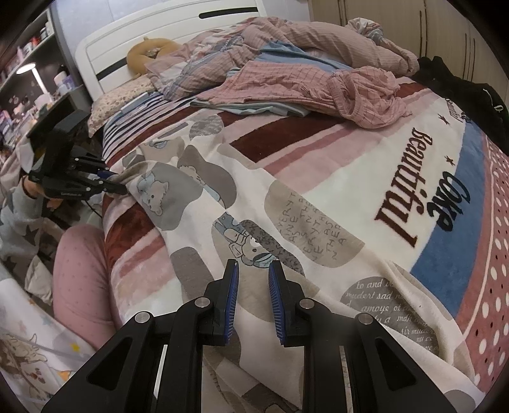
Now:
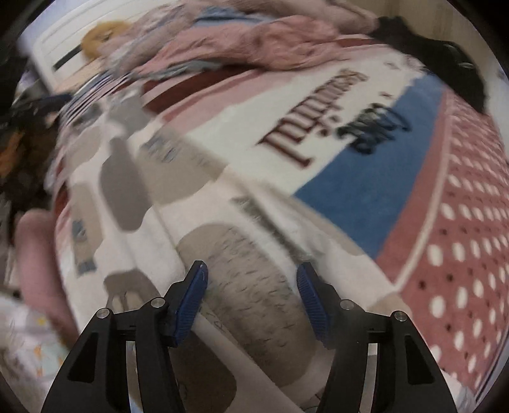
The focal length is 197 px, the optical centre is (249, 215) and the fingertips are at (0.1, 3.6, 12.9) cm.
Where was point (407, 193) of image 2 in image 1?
[472, 264]
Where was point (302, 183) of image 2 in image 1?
[414, 261]
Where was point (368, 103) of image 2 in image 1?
[440, 173]
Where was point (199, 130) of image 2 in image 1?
[316, 193]
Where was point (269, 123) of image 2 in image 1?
[379, 195]
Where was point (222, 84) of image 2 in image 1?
[319, 137]
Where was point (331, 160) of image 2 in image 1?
[428, 238]
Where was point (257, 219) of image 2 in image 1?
[390, 294]
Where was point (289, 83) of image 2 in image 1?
[379, 146]
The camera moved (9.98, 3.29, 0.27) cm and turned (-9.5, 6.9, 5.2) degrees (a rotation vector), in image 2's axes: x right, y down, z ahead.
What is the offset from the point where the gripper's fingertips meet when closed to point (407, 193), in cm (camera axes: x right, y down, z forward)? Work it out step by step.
Match in image 1: (472, 264)
Lens distortion: too large to triangulate
Depth ≈ 13.6 cm
Right of the camera ≈ 14.5 cm
Down from the camera ≈ -2.0 cm
From the fingertips = (right, down, depth) - fingertips = (14.5, -2.0, 13.6) - (0.1, 3.6, 12.9) = (14.4, -5.6, 0.7) cm
Would the fingertips close on that exact spot? no
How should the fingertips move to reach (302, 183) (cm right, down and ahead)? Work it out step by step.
Match in image 1: (414, 261)
Lens distortion: too large to triangulate
Depth ≈ 15.5 cm
Right of the camera ≈ 4.3 cm
Down from the camera ≈ -2.7 cm
From the fingertips = (right, down, depth) - fingertips = (4.3, -2.7, 15.5) - (0.1, 3.6, 12.9) = (4.2, -6.3, 2.6) cm
Would the fingertips close on that exact spot? no
